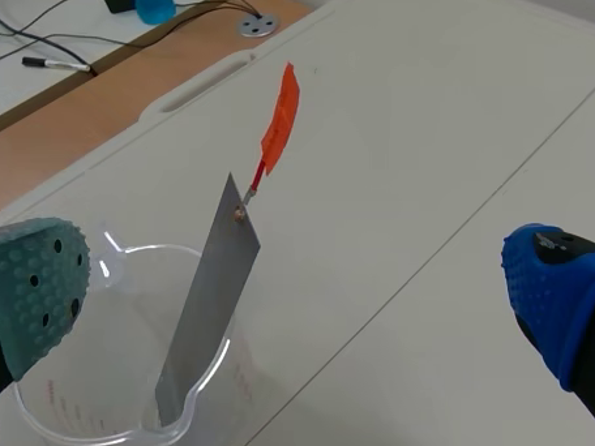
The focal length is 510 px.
> As seen in the photo, which lies farther from the camera: the point at [158, 140] or the point at [407, 294]?
The point at [158, 140].
> Guess how far the point at [42, 164] is from the lens. Measure in cm. A rough figure will do.
Around 77 cm.
> What's the z-distance of the point at [157, 331] from the camera? Measure in cm. A rough figure will do.
Around 32 cm.
